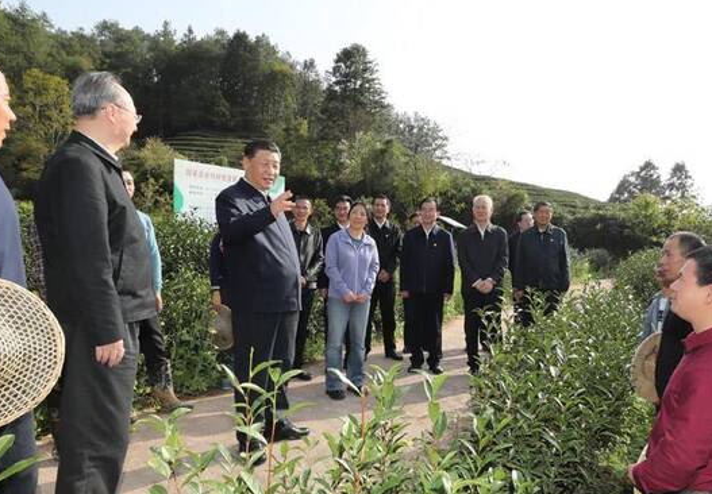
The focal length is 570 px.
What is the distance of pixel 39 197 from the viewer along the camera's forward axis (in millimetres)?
2547

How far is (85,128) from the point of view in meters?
2.64

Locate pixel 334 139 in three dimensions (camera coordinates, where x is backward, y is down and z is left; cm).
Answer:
(-6020, -1127, 229)

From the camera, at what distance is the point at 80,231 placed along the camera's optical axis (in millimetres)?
2405

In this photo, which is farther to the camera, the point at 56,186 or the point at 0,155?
the point at 0,155

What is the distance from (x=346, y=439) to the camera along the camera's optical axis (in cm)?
167

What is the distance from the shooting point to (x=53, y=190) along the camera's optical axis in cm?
247

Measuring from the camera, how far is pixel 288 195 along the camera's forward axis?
138 inches

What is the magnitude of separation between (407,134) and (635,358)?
229 feet

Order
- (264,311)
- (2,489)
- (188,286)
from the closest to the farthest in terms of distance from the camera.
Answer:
1. (2,489)
2. (264,311)
3. (188,286)

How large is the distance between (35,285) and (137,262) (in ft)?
10.7

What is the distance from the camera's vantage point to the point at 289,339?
4.14 m

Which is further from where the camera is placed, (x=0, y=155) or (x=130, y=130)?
(x=0, y=155)

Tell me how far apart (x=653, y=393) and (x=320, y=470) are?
2115 mm

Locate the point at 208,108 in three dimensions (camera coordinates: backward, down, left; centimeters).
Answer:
(-8036, -1942, 2069)

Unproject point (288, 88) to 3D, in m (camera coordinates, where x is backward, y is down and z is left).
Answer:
(-80.57, -22.26, 9.50)

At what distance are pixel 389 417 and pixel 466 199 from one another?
116ft

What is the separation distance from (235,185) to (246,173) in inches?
6.2

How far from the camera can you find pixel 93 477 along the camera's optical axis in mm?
2469

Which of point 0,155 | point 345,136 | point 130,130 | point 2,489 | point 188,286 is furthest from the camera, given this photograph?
point 345,136

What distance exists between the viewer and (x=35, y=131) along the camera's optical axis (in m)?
42.8

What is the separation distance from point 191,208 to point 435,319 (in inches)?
178

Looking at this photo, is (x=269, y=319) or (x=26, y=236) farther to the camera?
(x=26, y=236)
